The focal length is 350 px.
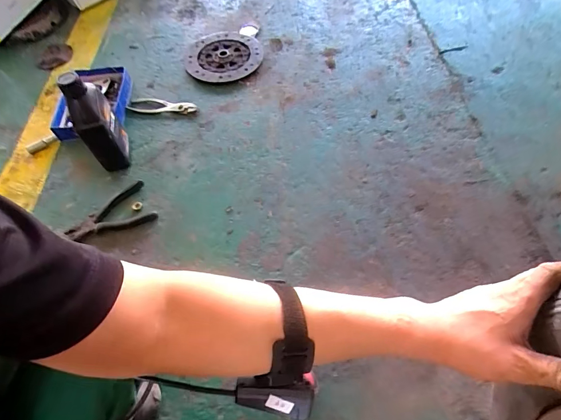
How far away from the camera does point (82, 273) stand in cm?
23.1

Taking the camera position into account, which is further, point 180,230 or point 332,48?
point 332,48

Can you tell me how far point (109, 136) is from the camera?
0.748 meters

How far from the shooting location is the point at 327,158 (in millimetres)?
825

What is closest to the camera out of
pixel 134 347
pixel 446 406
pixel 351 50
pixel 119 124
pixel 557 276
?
pixel 134 347

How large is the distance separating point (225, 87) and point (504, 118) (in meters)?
0.720

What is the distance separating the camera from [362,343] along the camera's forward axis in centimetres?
30.5

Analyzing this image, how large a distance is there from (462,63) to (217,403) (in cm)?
102.9

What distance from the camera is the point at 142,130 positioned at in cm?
89.6

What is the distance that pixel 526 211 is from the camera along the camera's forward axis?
72.0 centimetres

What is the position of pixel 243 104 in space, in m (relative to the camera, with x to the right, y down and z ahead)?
(-0.098, -0.278, 0.922)

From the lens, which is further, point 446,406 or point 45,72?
point 45,72

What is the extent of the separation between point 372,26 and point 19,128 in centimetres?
106.1

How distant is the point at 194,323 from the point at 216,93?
78.6 cm

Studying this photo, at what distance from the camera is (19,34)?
1.092m

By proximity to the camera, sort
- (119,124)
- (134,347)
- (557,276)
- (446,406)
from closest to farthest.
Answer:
(134,347), (557,276), (446,406), (119,124)

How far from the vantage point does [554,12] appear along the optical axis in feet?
3.485

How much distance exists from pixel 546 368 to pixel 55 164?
1003 millimetres

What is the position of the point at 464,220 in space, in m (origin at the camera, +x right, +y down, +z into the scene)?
(0.381, 0.022, 0.721)

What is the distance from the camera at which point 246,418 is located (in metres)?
0.575

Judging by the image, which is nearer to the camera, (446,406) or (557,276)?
(557,276)

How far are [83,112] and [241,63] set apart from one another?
18.24 inches

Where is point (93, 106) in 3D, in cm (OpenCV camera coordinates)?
(-38.5, -21.4, 72.9)
